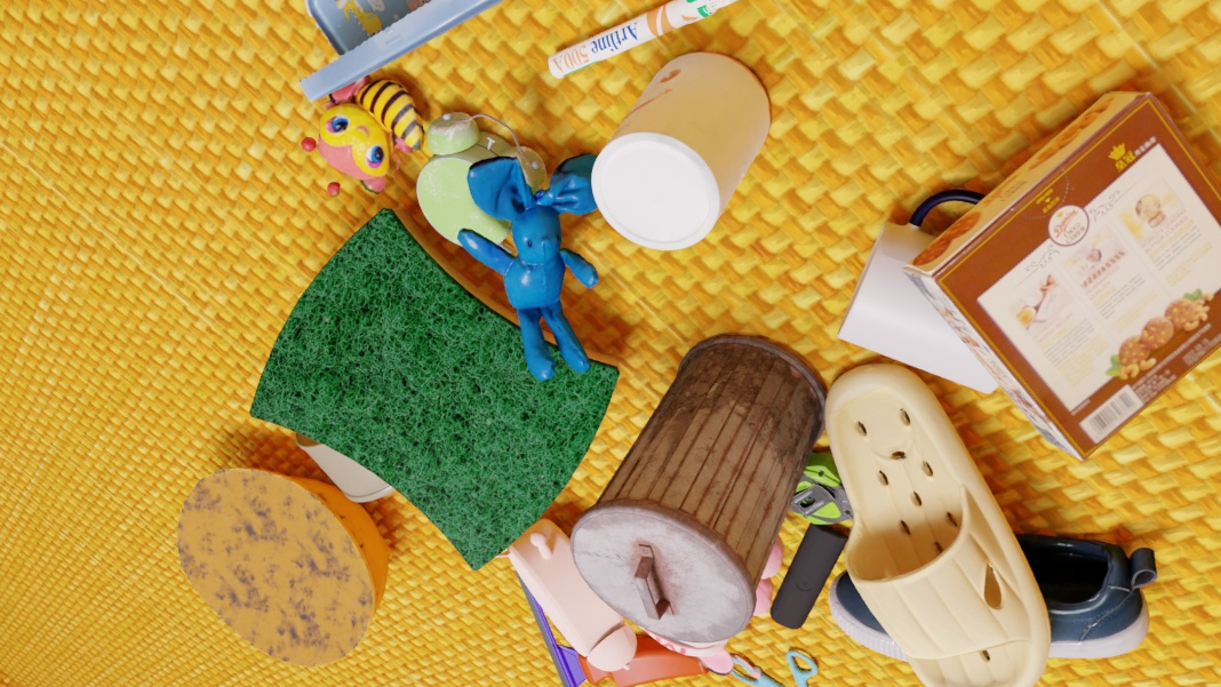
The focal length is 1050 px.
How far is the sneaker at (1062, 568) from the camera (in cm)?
79.2
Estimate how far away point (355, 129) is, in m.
0.77
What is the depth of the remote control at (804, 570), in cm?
92.2
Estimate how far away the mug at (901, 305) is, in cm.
64.9
